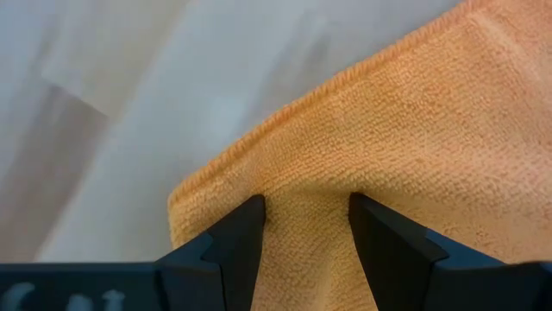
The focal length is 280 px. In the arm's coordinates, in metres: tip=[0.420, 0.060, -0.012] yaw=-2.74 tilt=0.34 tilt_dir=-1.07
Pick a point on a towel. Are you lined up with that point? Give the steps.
Towel: at (306, 183)
Spot straight below the gripper: (304, 207)
Offset right in the picture: about 0.000 m
Offset up in the picture: about 0.011 m
Picture right, in the arm's axes = (cos(yaw), sin(yaw)) = (cos(-2.74), sin(-2.74)) = (-0.920, -0.391)
Picture up, in the arm's axes = (-sin(yaw), cos(yaw)) = (0.391, -0.920)
Move = offset right * picture right + offset up * picture up = 0.000 * (-0.920, -0.391) + 0.011 * (0.391, -0.920) = (0.004, -0.010) m
New position = tip + move = (0.420, 0.060) + (0.004, -0.010) = (0.424, 0.050) m
Length of the move = sqrt(0.004^2 + (-0.010)^2) = 0.011 m
Lined up (within 0.02 m)? 0.011 < 0.02, so yes
